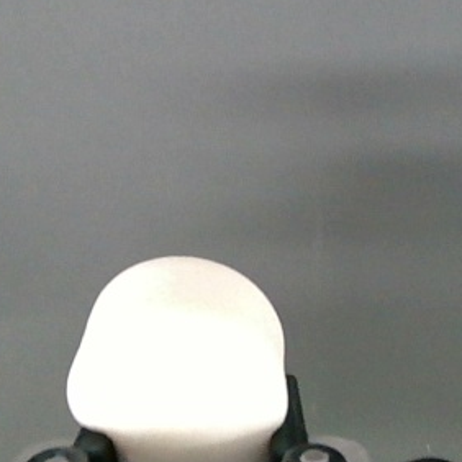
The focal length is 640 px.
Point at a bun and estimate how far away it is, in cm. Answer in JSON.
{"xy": [181, 364], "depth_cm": 13.5}
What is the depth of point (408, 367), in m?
0.545
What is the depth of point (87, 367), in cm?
14.0
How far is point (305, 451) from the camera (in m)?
0.121
